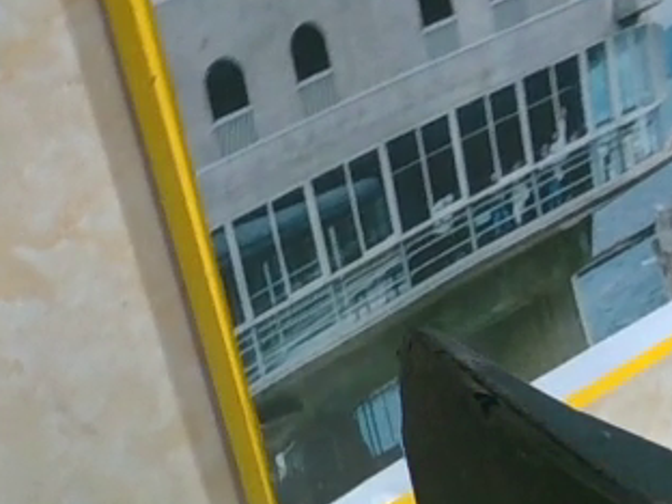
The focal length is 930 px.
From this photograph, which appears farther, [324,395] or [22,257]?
[324,395]

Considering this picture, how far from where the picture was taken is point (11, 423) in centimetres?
30.5

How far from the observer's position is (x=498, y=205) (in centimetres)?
38.7

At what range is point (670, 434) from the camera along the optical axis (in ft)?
1.743

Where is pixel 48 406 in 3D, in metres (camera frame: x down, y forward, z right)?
(0.054, 0.312, -0.100)

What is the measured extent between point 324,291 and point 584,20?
0.525ft

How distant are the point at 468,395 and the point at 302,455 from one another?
229 millimetres

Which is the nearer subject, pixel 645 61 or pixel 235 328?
pixel 235 328

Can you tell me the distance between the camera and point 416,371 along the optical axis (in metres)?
0.147

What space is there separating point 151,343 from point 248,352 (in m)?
0.036

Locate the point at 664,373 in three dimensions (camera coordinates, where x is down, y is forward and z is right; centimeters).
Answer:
(6.1, 51.4, 15.9)

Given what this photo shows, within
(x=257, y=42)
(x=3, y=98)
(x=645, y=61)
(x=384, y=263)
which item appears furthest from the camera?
(x=645, y=61)

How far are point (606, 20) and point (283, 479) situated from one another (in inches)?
8.91

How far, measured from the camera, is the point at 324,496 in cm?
35.9

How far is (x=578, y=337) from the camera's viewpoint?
42.8 centimetres

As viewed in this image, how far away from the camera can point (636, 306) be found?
44.6cm

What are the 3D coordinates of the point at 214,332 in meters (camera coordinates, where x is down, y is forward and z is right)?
(0.027, 0.317, -0.042)

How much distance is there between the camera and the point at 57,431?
316 mm

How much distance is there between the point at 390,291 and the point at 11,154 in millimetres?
151

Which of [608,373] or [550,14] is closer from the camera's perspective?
[550,14]

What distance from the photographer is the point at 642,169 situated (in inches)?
17.22

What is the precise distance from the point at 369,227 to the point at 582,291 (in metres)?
0.123

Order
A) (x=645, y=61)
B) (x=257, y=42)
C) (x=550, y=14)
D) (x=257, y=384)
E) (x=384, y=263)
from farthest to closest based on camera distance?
1. (x=645, y=61)
2. (x=550, y=14)
3. (x=384, y=263)
4. (x=257, y=384)
5. (x=257, y=42)
